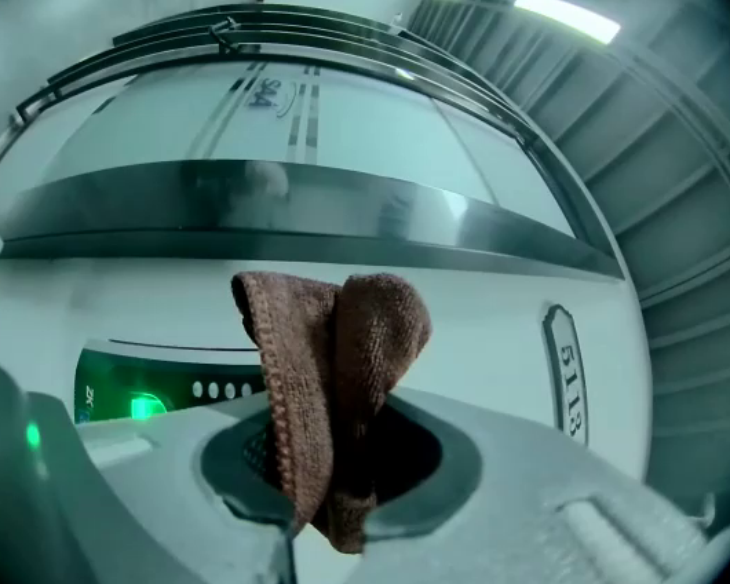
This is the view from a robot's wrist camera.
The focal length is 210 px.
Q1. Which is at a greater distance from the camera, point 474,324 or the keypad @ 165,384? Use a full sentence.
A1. Seen from the camera, of point 474,324 and the keypad @ 165,384 the further one is point 474,324.

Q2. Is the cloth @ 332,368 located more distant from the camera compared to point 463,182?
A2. no

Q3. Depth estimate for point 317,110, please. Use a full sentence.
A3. Point 317,110 appears at a camera distance of 34.9cm.

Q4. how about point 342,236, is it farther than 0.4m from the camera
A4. no

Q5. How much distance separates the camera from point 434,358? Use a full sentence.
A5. In camera coordinates, point 434,358 has a depth of 19.0cm.

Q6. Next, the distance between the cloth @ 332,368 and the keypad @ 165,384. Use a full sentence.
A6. The Euclidean distance from the cloth @ 332,368 to the keypad @ 165,384 measures 10.0cm.

